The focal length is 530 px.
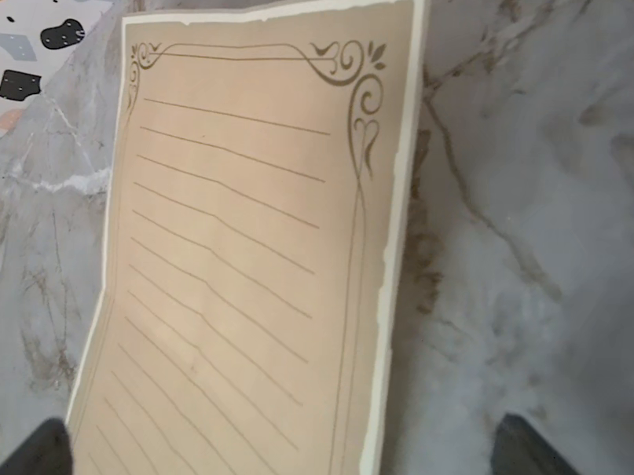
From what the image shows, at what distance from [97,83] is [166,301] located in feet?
0.543

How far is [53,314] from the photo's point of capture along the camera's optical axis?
33.0 centimetres

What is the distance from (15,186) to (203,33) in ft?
1.040

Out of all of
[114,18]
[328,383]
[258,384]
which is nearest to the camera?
[328,383]

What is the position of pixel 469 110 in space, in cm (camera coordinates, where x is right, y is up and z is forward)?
(3.8, 3.0, 13.2)

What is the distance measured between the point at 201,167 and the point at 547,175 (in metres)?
0.128

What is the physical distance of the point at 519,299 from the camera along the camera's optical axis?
0.122m

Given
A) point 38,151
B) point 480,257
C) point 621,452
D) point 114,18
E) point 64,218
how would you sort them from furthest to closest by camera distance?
point 38,151 > point 64,218 > point 114,18 > point 480,257 > point 621,452

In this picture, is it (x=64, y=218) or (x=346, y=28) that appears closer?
(x=346, y=28)

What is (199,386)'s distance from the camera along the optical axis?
0.208 metres

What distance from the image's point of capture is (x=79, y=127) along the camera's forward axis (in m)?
0.335

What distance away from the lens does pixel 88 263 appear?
11.73 inches

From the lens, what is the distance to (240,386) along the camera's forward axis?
189 mm

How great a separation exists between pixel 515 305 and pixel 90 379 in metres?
0.222

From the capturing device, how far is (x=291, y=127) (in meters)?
0.158

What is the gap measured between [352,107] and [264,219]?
0.053 m

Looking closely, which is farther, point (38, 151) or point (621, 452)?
point (38, 151)

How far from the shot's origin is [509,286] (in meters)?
0.124

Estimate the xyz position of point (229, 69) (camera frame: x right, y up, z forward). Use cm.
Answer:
(-3.3, 5.9, 18.8)

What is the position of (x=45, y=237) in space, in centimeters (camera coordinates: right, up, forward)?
(-18.9, 0.1, 36.0)

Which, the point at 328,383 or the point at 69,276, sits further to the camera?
the point at 69,276

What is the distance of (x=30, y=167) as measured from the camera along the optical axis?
0.405 metres

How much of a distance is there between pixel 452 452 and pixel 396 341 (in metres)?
0.026
